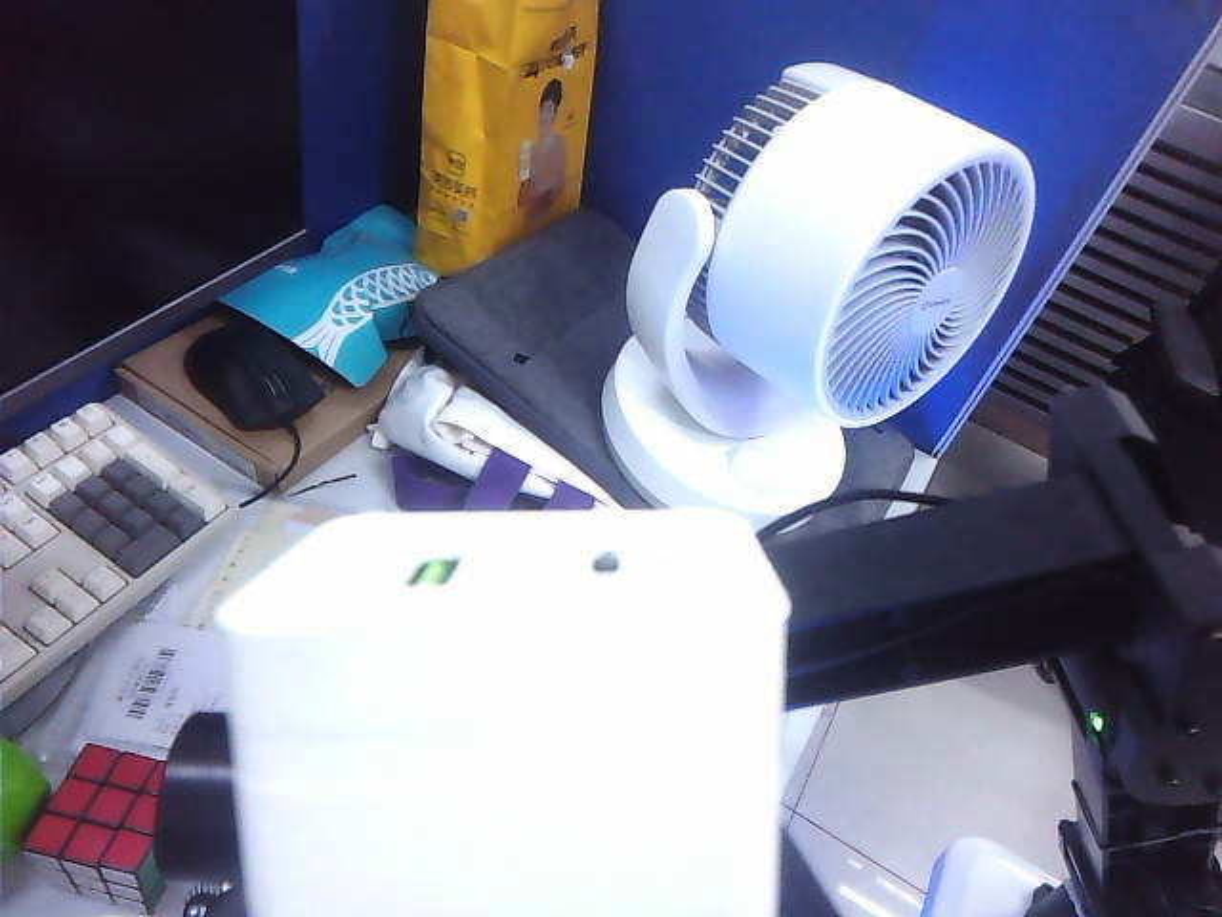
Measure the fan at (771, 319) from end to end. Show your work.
Actual size ≈ 32.1 cm
Endpoints: (629, 476), (956, 118)
Size in the image = √((956 − 629)² + (476 − 118)²) = 485 px
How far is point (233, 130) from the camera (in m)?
0.510
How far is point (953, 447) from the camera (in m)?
2.222
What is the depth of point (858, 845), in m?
1.427
